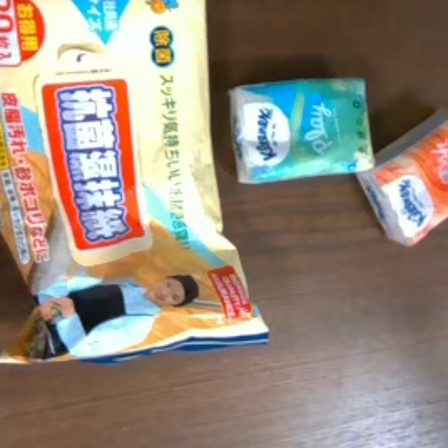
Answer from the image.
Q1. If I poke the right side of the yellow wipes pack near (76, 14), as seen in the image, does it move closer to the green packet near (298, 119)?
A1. no

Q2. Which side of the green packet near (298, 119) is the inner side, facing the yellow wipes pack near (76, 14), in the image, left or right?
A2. left

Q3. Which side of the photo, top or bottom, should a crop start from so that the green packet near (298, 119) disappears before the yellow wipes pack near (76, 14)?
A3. bottom

